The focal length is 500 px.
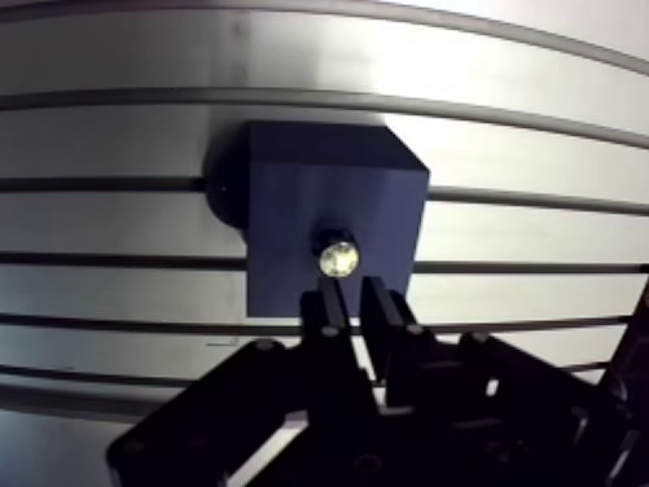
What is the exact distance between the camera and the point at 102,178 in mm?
261

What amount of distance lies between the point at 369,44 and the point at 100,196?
0.552ft

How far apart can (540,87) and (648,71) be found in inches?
3.89

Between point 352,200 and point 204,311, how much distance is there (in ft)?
0.479

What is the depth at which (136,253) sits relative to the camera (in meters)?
0.278

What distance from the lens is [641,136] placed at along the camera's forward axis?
295 millimetres

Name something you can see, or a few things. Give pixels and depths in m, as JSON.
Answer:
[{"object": "dark blue block", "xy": [286, 194], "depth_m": 0.198}, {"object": "slotted counter", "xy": [40, 79], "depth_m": 0.220}]

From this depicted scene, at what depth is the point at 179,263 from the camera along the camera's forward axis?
290 millimetres

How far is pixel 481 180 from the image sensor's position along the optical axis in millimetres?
285

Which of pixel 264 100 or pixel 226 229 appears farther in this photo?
pixel 226 229

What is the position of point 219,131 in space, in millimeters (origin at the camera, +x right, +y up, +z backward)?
(-54, 59, -252)

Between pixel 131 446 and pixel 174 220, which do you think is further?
pixel 174 220

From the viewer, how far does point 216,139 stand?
0.832 feet

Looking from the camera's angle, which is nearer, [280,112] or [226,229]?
[280,112]

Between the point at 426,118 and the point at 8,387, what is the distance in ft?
1.163

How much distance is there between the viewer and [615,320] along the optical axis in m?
0.370

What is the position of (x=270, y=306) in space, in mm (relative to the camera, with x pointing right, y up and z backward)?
(-24, -28, -220)

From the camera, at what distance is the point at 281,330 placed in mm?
322
